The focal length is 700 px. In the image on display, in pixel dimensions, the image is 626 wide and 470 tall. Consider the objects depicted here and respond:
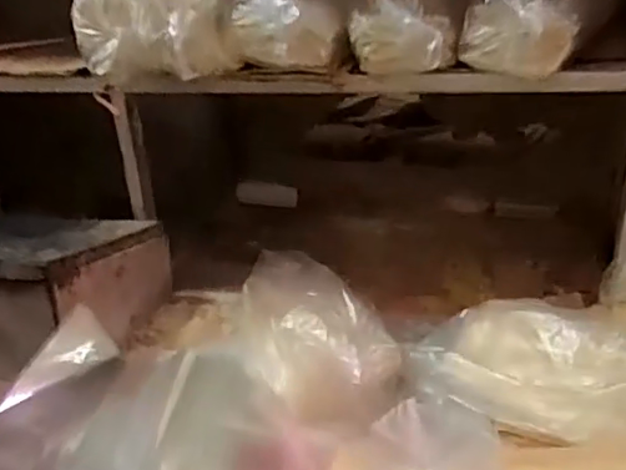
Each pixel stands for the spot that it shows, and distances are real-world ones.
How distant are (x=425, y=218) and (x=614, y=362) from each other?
27.16 inches

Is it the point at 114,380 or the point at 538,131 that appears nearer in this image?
the point at 114,380

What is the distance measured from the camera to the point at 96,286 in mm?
955

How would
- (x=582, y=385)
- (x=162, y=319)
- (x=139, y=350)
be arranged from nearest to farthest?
(x=582, y=385)
(x=139, y=350)
(x=162, y=319)

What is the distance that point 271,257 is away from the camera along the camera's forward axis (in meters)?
1.100

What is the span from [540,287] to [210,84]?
0.593 metres

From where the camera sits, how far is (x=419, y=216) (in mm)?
1450

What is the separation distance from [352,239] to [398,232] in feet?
0.312

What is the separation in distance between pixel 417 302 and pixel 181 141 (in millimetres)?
733

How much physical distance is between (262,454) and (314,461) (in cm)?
8.2

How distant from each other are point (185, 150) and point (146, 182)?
0.436 m

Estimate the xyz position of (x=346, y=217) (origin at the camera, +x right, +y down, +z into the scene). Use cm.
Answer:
(7.0, -3.6, 148.3)

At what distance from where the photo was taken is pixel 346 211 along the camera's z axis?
1492 millimetres

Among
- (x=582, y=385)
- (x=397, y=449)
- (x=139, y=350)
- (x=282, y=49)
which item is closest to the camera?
(x=397, y=449)

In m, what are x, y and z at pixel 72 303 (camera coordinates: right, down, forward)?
(-0.318, 0.091, 0.916)

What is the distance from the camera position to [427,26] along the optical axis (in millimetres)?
871

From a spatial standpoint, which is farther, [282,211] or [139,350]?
[282,211]

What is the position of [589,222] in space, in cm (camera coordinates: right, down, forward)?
(48.6, -2.1, 124.3)

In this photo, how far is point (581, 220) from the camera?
125.8 cm

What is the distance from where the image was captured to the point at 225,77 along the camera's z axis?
95.2 centimetres

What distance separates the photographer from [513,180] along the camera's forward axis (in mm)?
1372

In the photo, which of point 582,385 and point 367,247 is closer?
point 582,385

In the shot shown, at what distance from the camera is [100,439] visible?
0.833 metres
